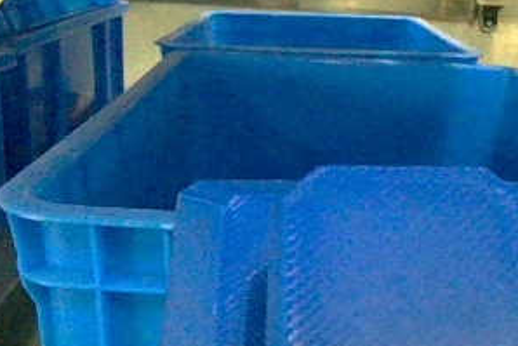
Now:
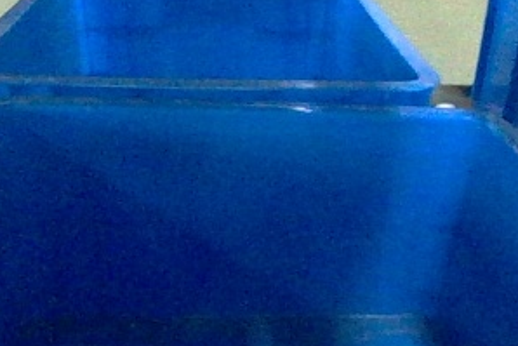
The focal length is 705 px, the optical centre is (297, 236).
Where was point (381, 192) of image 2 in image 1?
[442, 121]
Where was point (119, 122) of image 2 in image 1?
[266, 66]
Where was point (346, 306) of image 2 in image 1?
hidden
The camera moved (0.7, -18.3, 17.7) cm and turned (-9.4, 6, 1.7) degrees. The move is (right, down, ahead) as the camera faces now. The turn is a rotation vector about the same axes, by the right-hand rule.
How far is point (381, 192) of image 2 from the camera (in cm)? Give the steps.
Same point in image 1: (442, 121)
Lens distortion: small
Without the rotation = (442, 121) rotated by (9.4, -6, -1.7) degrees = (365, -3)
Parallax in y = -3 - 192 = -195 px
Pixels from centre = -3 - 236 = -239 px
Depth = (focal length · move down - pixels from centre · move ahead) / parallax = (705 · (-18.3) - (-239) · 17.7) / (-195) = (-12901.5 - (-4230.3)) / (-195) = -8671.2 / (-195) = 44.5 cm
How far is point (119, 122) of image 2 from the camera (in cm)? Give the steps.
Same point in image 1: (266, 66)
Lens distortion: small
Without the rotation = (266, 66) rotated by (9.4, -6, -1.7) degrees = (180, -63)
Parallax in y = -63 - 122 = -185 px
Pixels from centre = -63 - 236 = -299 px
Depth = (focal length · move down - pixels from centre · move ahead) / parallax = (705 · (-18.3) - (-299) · 17.7) / (-185) = (-12901.5 - (-5292.3)) / (-185) = -7609.2 / (-185) = 41.1 cm
